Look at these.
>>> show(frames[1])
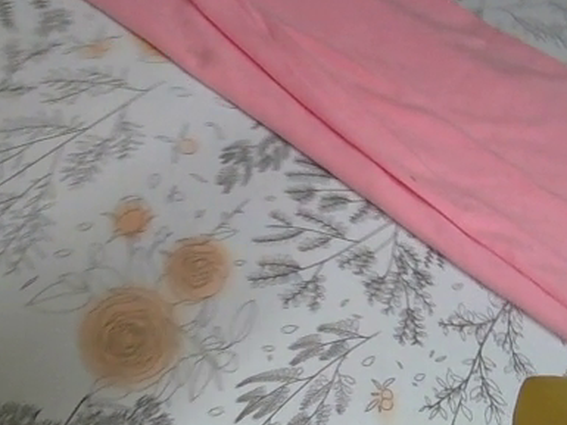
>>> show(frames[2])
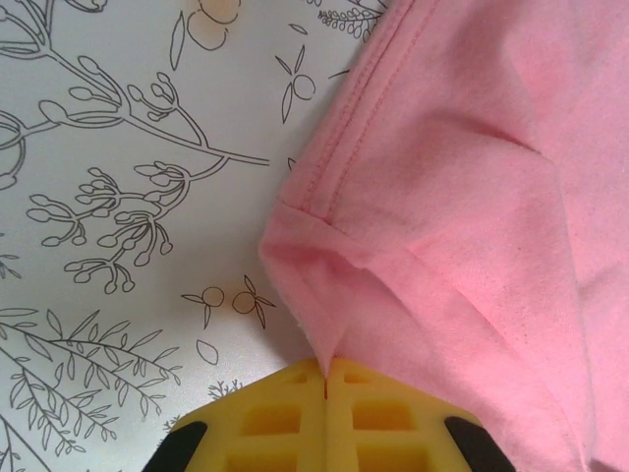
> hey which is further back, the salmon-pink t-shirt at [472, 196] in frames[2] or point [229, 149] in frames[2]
The salmon-pink t-shirt at [472, 196] in frames[2]
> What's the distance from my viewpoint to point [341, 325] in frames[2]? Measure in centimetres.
11.5 cm
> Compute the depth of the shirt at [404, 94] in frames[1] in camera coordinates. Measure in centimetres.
32.7 cm
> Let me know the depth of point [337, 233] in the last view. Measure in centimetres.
11.2 cm
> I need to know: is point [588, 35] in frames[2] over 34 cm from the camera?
No
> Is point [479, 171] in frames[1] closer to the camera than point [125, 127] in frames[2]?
No
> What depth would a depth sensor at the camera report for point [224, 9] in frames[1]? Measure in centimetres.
31.0 cm
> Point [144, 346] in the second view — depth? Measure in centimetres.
10.3 cm
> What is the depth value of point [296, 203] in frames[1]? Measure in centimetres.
28.3 cm
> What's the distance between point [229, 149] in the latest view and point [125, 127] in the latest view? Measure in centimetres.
2.5 cm
